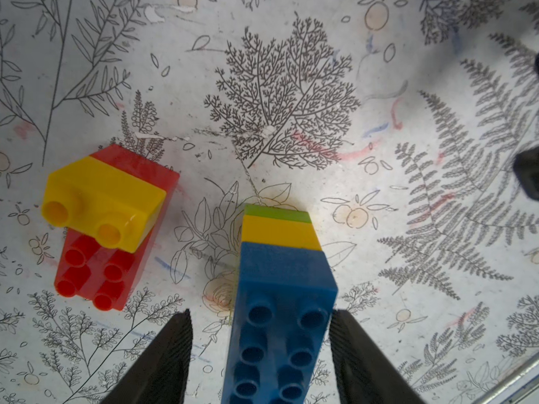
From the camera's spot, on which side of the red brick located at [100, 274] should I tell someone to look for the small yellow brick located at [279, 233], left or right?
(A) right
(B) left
A
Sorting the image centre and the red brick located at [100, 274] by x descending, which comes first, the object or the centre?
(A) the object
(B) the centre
B
